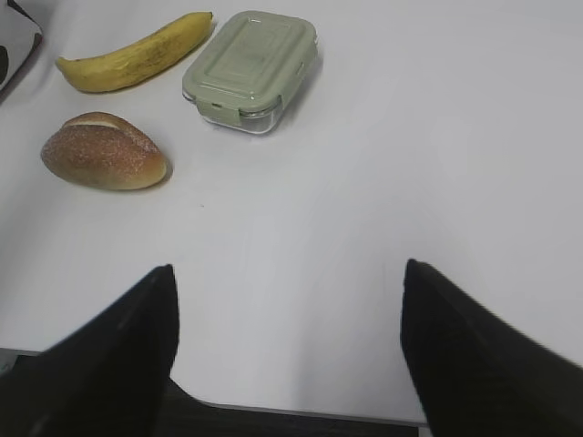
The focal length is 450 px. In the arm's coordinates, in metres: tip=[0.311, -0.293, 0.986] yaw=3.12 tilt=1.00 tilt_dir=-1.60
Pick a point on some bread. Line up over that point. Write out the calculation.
Bread: at (102, 150)
Going straight down, the gripper lands at: (283, 416)
Offset right in the image: about -0.153 m
Offset up in the image: about 0.205 m
Image right, in the arm's axes = (cos(yaw), sin(yaw)) = (cos(3.12), sin(3.12)) = (-1.000, 0.022)
Image up, in the arm's axes = (-sin(yaw), cos(yaw)) = (-0.022, -1.000)
Move = offset right * image right + offset up * image up = -0.153 * (-1.000, 0.022) + 0.205 * (-0.022, -1.000) = (0.148, -0.208) m
Target = tip + move = (0.311, -0.293) + (0.148, -0.208) = (0.459, -0.501) m
Length of the move = sqrt(0.148^2 + (-0.208)^2) = 0.255 m
Already lined up (within 0.02 m)? 0.255 >= 0.02, so no
